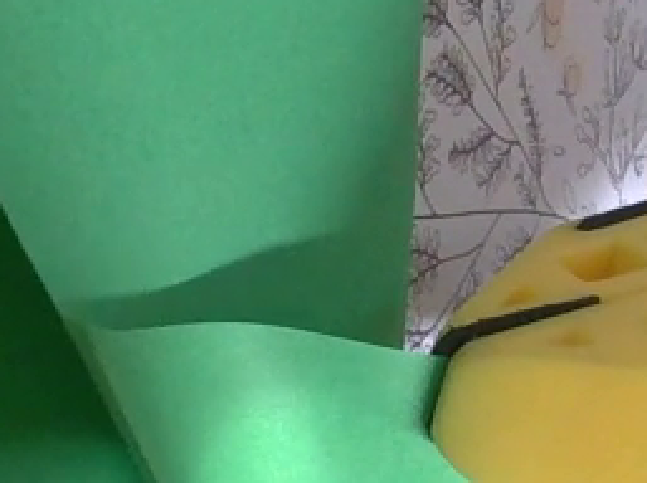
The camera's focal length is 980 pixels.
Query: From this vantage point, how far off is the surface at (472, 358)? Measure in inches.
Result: Maybe 4.6 inches.
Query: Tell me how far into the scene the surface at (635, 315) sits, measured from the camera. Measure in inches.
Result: Maybe 4.6 inches.
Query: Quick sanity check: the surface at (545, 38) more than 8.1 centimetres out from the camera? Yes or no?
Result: yes
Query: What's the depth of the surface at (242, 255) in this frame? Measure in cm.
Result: It's about 12.4 centimetres away.
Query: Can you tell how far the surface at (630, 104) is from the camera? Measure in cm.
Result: It's 24.8 centimetres away.
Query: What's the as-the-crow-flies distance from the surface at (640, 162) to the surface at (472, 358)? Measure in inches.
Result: About 6.4 inches.
